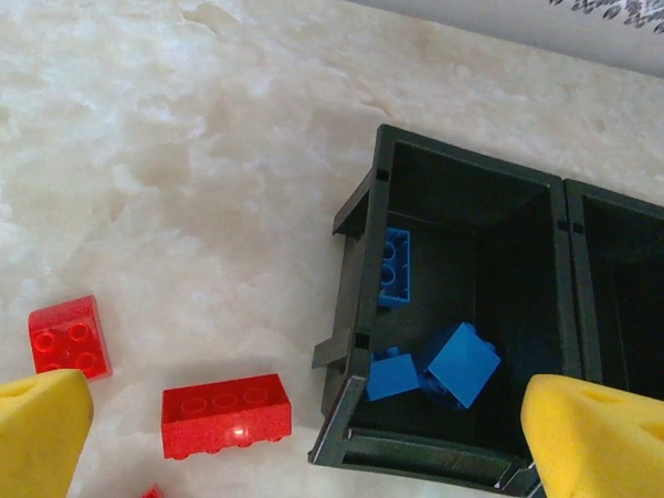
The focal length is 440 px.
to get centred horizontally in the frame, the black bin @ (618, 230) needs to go left.
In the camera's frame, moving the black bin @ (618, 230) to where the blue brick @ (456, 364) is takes 12.3 centimeters to the left, 7.8 centimeters down and 4.0 centimeters back.
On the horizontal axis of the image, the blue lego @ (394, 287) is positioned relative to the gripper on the right.
